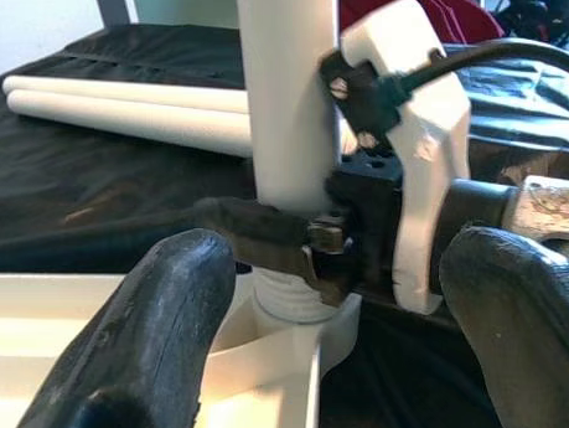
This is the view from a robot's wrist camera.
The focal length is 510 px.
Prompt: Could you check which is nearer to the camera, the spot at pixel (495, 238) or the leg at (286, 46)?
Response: The spot at pixel (495, 238).

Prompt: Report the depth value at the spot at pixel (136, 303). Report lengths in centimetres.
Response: 7.0 centimetres.

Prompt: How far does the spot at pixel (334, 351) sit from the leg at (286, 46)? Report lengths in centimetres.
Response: 15.8 centimetres.

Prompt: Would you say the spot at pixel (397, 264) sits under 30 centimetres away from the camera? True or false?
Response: True.

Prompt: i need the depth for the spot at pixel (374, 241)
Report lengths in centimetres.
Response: 18.3 centimetres.

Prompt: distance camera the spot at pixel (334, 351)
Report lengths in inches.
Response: 10.1 inches.

